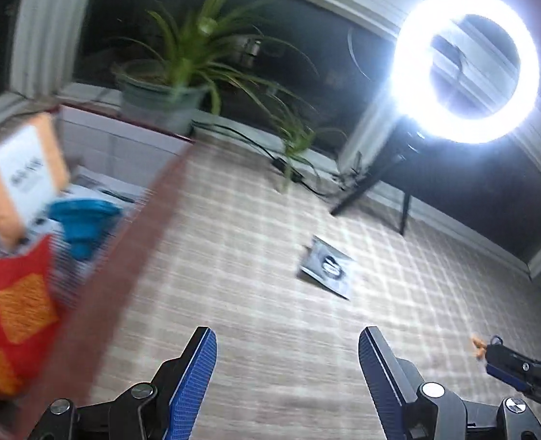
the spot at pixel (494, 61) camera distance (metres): 0.37
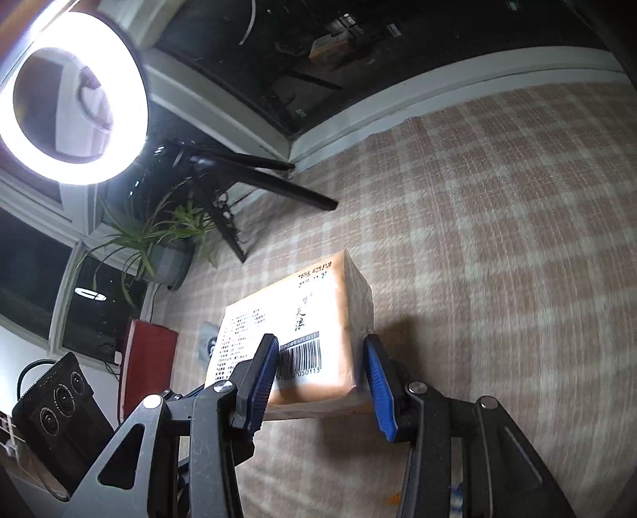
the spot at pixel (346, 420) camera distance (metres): 0.17
